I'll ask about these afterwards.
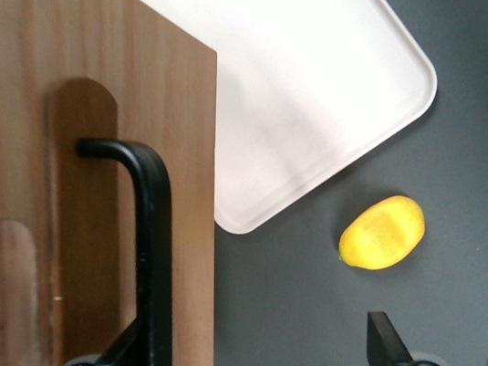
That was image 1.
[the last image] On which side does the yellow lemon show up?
right
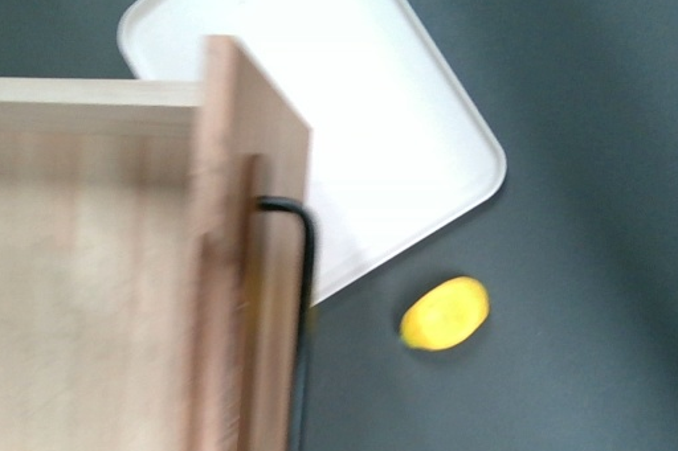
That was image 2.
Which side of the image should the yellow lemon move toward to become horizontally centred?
left
